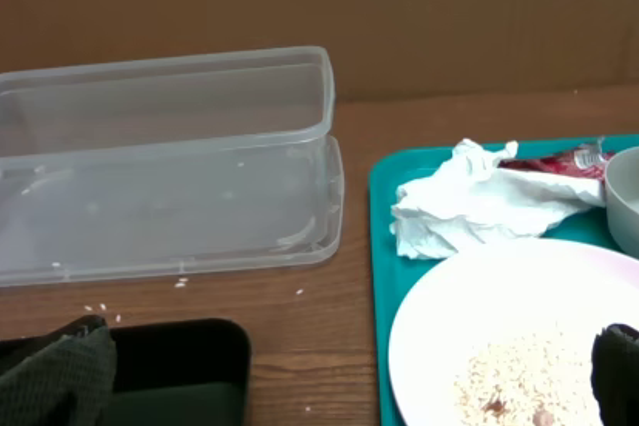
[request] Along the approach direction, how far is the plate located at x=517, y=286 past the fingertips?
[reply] Approximately 0.180 m
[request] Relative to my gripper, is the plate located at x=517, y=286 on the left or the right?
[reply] Right
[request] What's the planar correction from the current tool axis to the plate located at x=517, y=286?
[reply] Right: 0.102 m, then down: 0.134 m
